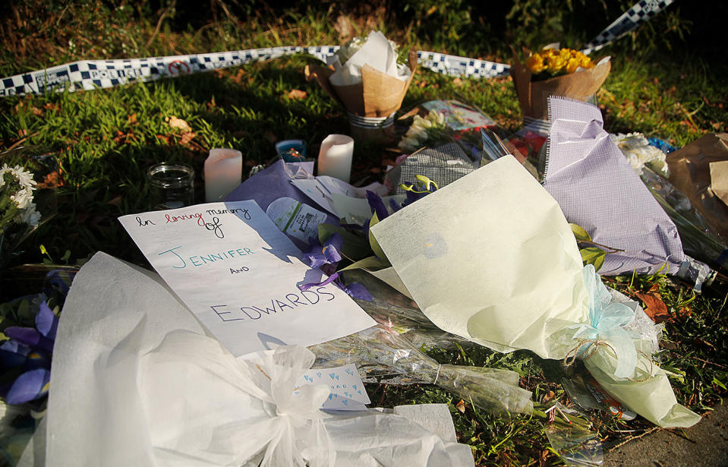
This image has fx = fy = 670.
The real-world length of the handwritten memorial card near [242, 276] comes to approximately 33.1 cm.
The photo places the purple checkered wrapping paper at a depth of 104.8 cm.
